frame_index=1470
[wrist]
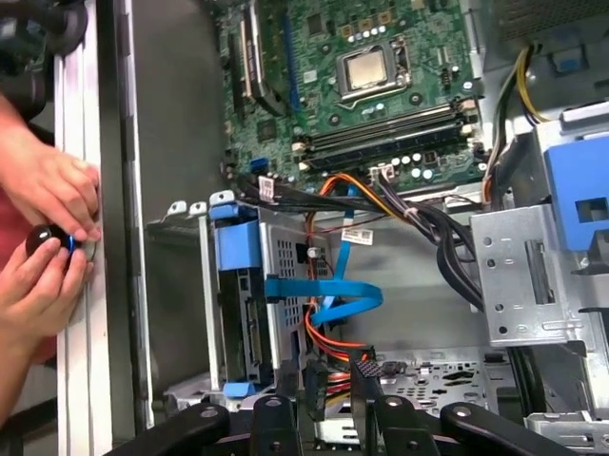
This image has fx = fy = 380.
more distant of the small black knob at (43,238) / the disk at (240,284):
the small black knob
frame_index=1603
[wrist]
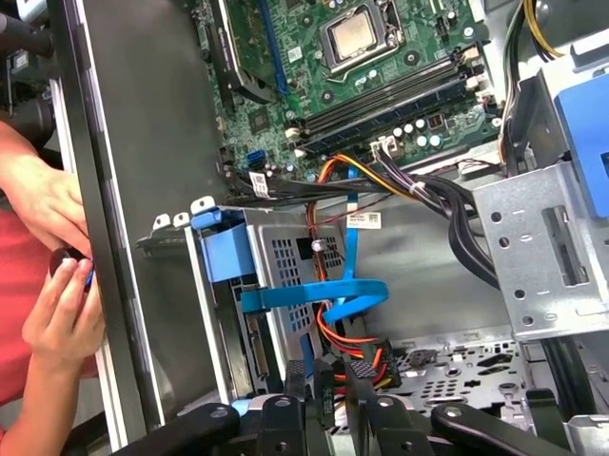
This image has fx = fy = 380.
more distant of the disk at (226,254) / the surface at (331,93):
the surface at (331,93)
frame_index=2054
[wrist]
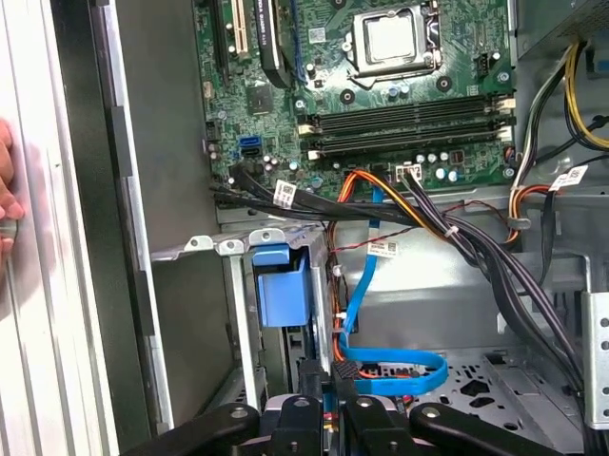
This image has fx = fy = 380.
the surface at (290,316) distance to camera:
18.3 cm
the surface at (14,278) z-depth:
39.0 cm
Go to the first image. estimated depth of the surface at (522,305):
16.7 cm
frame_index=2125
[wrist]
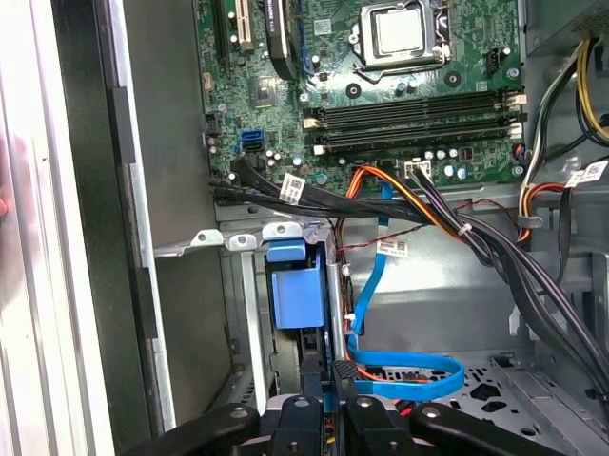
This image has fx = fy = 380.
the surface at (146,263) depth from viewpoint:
16.5 cm
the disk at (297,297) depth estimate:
17.0 cm
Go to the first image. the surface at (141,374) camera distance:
23.3 cm
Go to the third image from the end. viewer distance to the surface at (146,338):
22.7 cm
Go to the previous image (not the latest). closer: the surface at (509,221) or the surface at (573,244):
the surface at (573,244)
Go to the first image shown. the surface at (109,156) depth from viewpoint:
25.1 cm
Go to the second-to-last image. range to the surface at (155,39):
24.9 cm
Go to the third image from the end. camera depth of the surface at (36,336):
44.1 cm
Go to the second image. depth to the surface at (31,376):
51.6 cm
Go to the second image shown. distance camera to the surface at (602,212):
12.4 cm
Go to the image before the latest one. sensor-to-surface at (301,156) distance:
31.5 cm
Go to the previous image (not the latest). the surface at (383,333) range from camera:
34.2 cm
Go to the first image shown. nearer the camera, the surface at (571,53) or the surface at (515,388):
the surface at (515,388)
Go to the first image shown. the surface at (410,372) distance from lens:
30.3 cm
